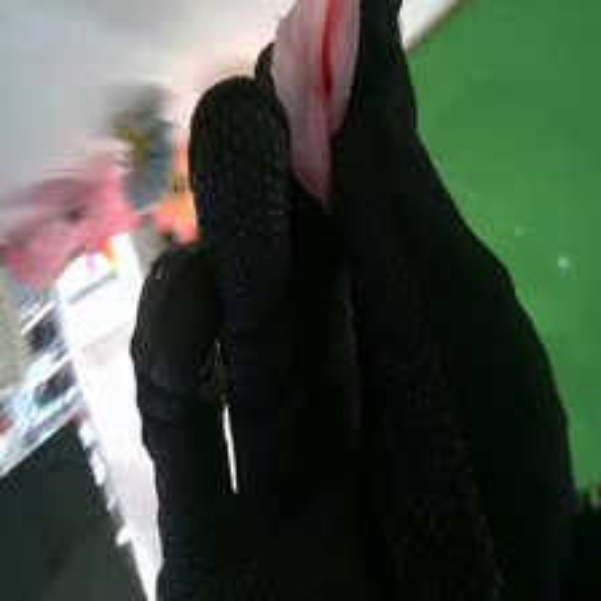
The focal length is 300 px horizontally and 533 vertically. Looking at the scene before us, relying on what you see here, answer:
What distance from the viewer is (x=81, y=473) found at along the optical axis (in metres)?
0.671

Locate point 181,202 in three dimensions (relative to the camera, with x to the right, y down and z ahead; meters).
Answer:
(-0.088, -0.039, 0.218)

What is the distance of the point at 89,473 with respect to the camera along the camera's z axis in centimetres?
68.3

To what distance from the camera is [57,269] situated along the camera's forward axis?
0.180 metres

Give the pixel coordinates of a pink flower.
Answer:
(320, 100)

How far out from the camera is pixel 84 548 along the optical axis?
2.093ft

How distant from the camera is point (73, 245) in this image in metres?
0.183

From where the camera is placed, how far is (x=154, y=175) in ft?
0.518

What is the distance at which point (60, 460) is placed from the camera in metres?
0.644

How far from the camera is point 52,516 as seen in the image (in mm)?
605
